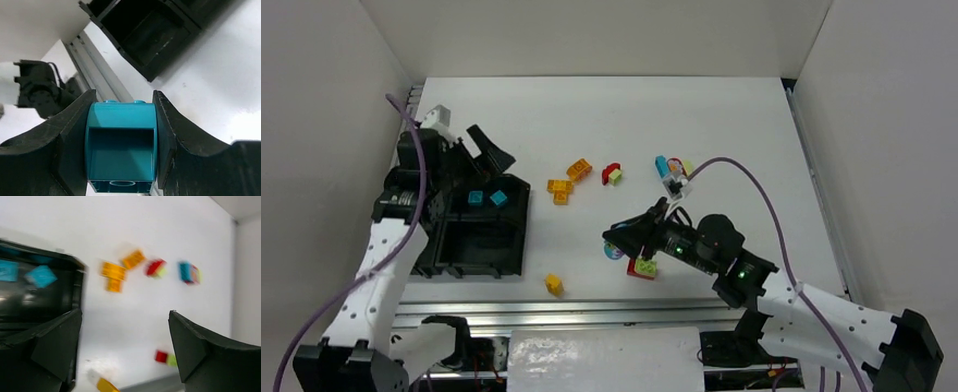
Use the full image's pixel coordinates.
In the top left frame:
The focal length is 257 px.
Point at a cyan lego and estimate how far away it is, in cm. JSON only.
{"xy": [121, 147], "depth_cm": 11.1}
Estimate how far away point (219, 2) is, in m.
0.415
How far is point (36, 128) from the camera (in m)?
0.089
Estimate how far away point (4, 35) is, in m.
0.691
